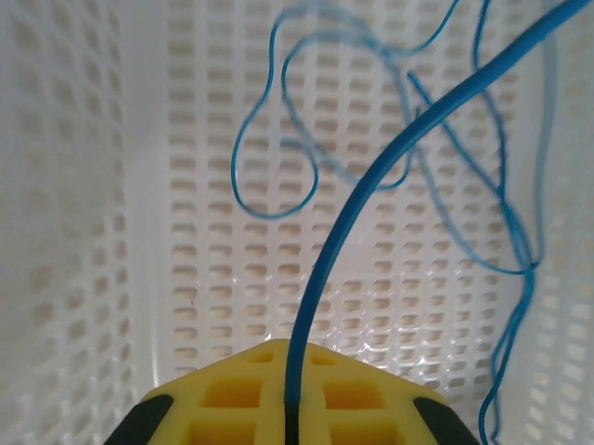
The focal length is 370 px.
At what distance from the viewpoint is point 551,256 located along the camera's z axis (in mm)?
185

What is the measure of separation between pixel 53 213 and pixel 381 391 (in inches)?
3.85

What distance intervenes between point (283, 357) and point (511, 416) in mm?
192

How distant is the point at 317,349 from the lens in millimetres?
85

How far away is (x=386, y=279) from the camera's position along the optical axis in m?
0.18

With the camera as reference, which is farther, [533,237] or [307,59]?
[533,237]

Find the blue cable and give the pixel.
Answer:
(371,181)

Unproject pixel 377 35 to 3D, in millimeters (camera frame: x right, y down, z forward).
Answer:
(39, -86, 164)

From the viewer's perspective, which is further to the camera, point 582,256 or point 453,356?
point 453,356

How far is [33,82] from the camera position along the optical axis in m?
0.09

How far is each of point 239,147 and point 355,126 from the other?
0.05m

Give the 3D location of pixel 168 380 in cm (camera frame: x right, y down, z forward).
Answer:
(-5.6, 7.0, 16.5)

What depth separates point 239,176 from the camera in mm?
160

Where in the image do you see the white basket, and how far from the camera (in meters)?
[84,185], 0.118 meters

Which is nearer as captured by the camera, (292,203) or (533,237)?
(292,203)

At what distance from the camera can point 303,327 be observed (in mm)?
62

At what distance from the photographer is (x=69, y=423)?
0.370 ft

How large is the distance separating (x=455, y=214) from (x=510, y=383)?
104mm

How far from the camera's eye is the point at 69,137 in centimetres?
10.9
